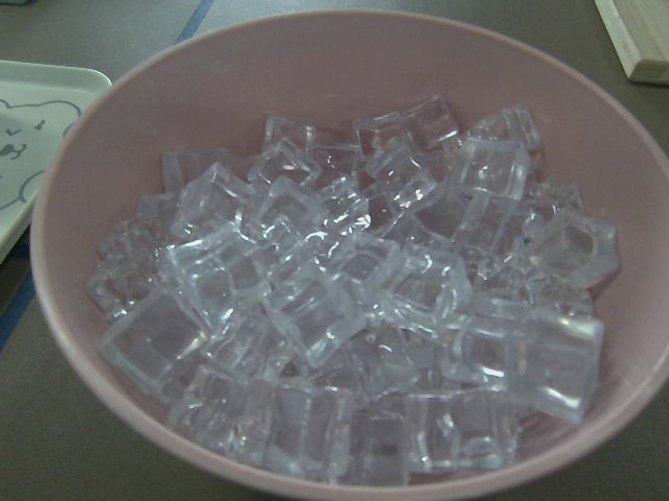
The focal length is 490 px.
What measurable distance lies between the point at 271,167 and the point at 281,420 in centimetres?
11.8

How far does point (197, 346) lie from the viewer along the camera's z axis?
0.477ft

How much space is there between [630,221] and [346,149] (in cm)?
12.3

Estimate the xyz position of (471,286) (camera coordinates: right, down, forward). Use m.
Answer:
(0.050, 0.012, 0.177)

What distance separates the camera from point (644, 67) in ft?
1.152

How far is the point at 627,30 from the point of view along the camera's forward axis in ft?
1.221

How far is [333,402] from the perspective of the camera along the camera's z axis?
0.432ft

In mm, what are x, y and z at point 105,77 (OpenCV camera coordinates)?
(-156, -120, 330)

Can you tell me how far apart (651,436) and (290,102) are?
216mm

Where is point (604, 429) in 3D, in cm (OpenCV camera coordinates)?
(6.0, 3.9, 10.8)

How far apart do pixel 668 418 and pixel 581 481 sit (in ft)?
0.170

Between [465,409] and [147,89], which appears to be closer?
[465,409]

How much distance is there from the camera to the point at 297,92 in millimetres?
233

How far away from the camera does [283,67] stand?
0.225 metres

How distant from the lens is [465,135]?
224mm

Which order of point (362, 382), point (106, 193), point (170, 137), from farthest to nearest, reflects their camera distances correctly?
point (170, 137), point (106, 193), point (362, 382)

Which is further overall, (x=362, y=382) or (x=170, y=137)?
(x=170, y=137)

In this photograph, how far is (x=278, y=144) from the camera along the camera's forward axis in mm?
221

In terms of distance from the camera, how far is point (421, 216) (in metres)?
0.210

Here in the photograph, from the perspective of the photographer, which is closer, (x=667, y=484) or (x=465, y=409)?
(x=465, y=409)

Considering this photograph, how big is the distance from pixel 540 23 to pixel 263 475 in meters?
0.435

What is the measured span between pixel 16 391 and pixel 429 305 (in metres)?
0.179

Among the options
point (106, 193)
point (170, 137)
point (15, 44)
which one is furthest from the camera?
point (15, 44)
